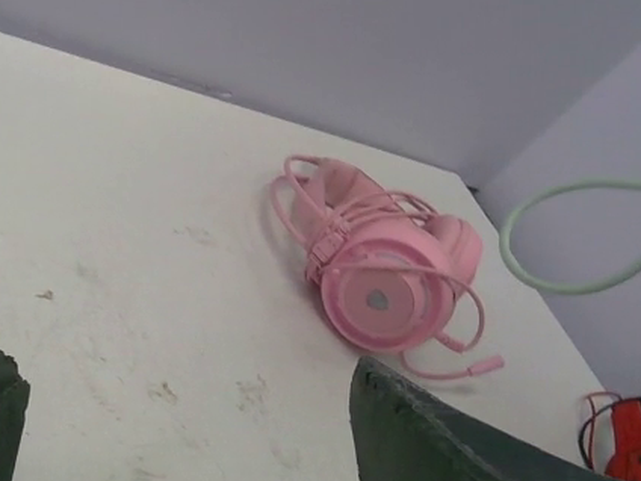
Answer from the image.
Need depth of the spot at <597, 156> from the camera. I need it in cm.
Its depth is about 92.1 cm.
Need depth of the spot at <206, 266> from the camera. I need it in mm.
Around 501 mm.
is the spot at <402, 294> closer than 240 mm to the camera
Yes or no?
no
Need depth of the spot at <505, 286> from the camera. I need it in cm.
That's 82.0 cm.
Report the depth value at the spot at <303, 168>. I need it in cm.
The spot at <303, 168> sits about 69.3 cm away.
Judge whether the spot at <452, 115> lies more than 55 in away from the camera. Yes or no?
no
